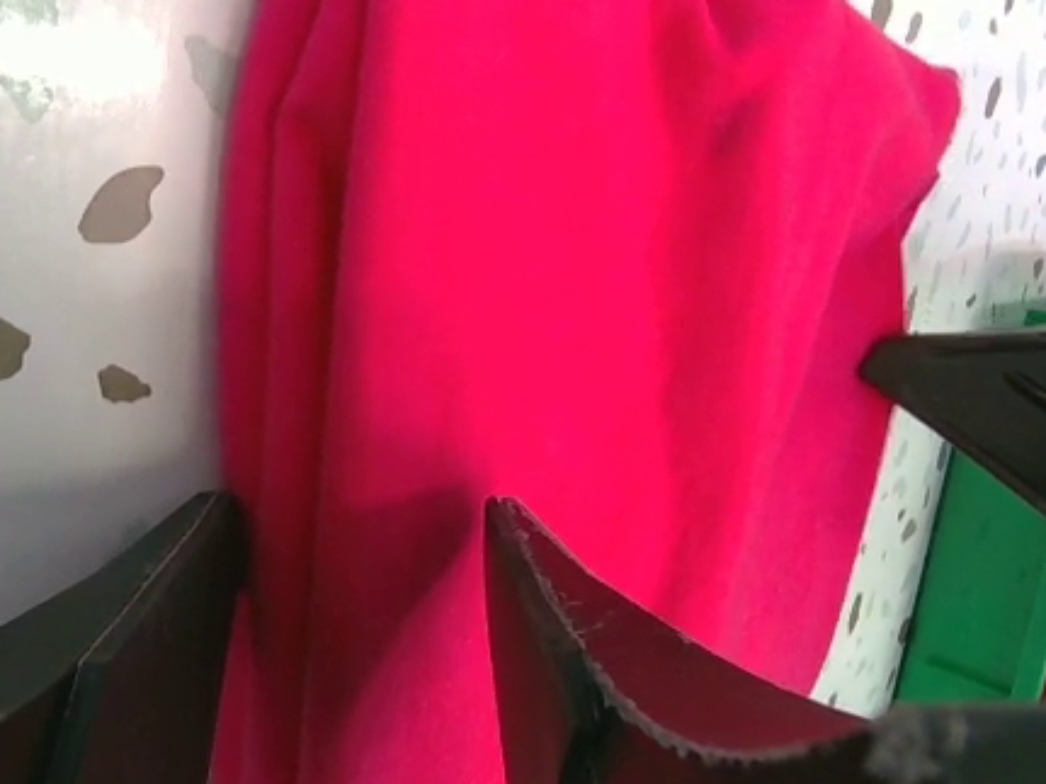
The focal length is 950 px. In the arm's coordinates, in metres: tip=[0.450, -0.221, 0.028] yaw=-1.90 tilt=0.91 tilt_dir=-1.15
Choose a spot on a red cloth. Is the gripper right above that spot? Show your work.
Red cloth: pixel (573, 190)
Where the gripper would land: (356, 513)
Gap right in the image: about 0.044 m
Gap up in the image: about 0.048 m
Image right, in the arm's axes = (cos(yaw), sin(yaw)) = (cos(-1.90), sin(-1.90)) = (-0.323, -0.946)
Image up, in the arm's axes = (-sin(yaw), cos(yaw)) = (0.946, -0.323)
Move = gap right * image right + gap up * image up = 0.044 * (-0.323, -0.946) + 0.048 * (0.946, -0.323) = (0.031, -0.057) m
Target = tip + move = (0.450, -0.221) + (0.031, -0.057) = (0.481, -0.278) m
Distance to move = sqrt(0.031^2 + (-0.057)^2) = 0.065 m
Lined up (within 0.02 m)? 0.065 >= 0.02, so no
